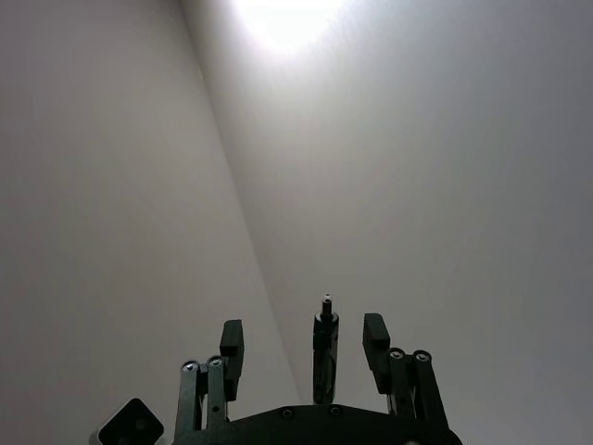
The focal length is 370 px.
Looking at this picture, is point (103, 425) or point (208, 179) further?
point (208, 179)

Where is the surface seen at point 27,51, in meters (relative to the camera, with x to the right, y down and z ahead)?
(-0.524, -0.336, 0.709)

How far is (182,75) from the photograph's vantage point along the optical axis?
952mm

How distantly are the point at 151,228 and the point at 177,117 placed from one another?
11.90 inches

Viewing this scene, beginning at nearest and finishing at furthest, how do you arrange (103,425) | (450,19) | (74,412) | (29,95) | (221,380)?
(221,380) < (103,425) < (450,19) < (74,412) < (29,95)

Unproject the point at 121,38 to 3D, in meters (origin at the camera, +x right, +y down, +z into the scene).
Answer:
(-0.412, -0.440, 0.862)

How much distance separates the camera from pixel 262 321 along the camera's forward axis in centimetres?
90.2

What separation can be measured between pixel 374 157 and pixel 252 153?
39.5cm

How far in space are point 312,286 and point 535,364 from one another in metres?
0.448

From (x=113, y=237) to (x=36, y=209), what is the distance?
0.137m

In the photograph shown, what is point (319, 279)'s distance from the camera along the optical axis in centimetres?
80.2

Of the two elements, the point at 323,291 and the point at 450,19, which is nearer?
the point at 450,19

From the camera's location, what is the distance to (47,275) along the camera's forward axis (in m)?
0.626

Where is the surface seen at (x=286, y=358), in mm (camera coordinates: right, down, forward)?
(-20, 346, 929)

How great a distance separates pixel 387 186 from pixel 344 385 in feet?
1.477

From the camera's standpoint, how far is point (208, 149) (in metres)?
0.942

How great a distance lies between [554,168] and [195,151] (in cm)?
74.6

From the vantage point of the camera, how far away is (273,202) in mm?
896

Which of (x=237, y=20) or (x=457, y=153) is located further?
(x=237, y=20)

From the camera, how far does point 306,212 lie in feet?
2.624

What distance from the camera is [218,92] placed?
1008mm

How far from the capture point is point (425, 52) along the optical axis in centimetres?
52.2

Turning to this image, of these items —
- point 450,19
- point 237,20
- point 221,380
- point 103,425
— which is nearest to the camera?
point 221,380
